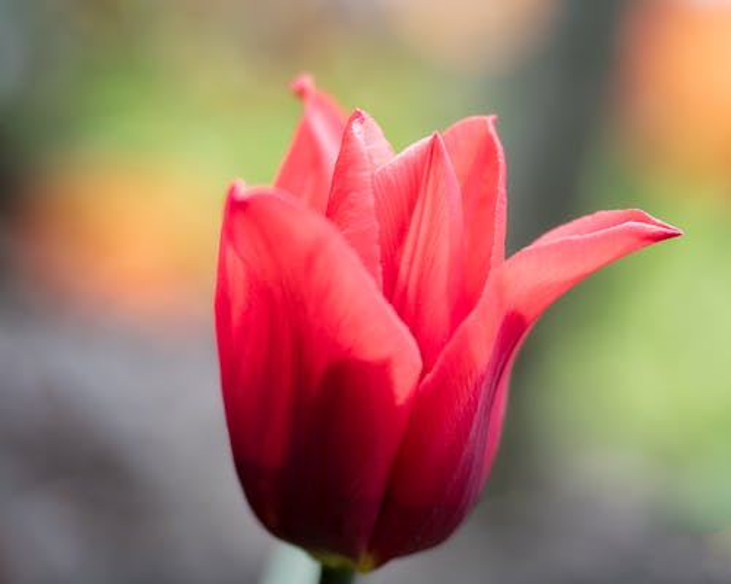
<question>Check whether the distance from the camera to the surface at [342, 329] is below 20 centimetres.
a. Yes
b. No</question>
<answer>b. No</answer>
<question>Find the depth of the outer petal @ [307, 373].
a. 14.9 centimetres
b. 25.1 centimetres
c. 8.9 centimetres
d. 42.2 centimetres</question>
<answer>b. 25.1 centimetres</answer>
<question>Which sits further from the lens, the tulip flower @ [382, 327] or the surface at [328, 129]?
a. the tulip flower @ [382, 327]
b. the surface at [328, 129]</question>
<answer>b. the surface at [328, 129]</answer>
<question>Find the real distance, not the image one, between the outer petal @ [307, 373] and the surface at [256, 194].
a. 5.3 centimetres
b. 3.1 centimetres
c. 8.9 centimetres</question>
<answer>b. 3.1 centimetres</answer>
